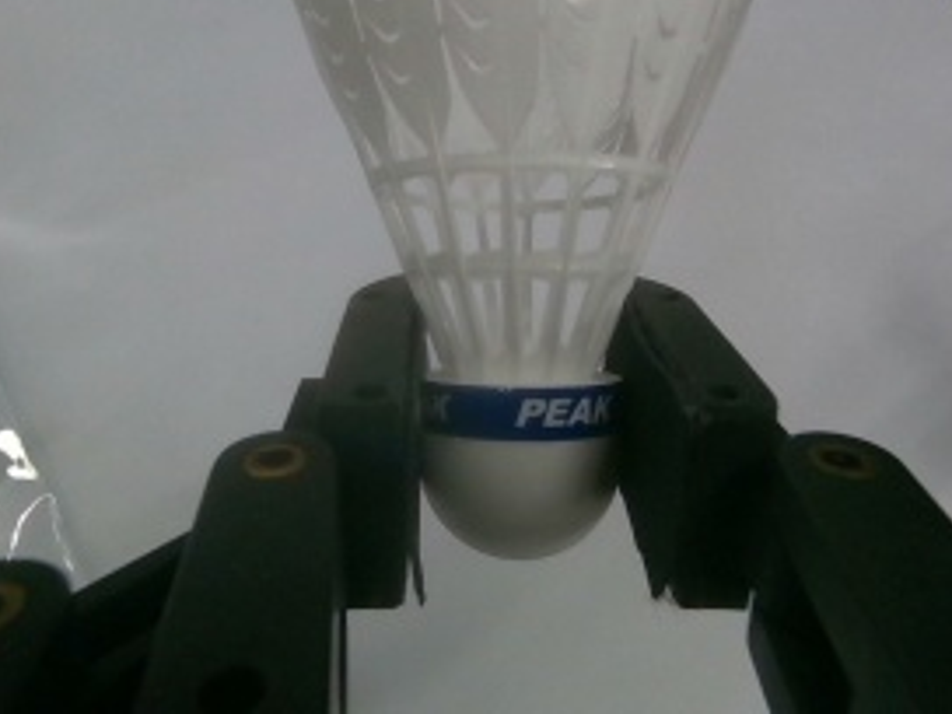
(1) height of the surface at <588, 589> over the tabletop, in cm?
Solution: around 0.0cm
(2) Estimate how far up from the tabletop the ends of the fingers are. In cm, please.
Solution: around 18.4cm
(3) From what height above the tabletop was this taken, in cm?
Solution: around 28.8cm
